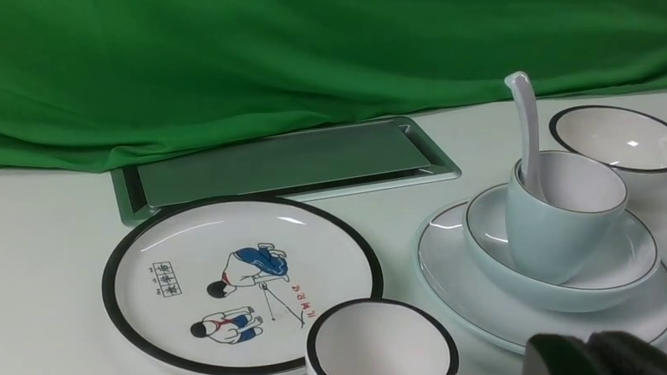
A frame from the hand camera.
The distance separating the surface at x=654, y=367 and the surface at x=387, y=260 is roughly eighteen inches.
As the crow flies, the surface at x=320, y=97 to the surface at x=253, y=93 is three inches.
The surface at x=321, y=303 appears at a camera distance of twenty inches.
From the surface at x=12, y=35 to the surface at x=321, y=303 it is thirteen inches.
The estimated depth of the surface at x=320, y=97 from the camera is twenty-eight inches.
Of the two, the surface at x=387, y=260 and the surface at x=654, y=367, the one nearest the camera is the surface at x=654, y=367.
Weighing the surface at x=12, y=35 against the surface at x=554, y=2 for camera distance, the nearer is the surface at x=12, y=35.
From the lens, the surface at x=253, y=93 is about twenty-seven inches away.
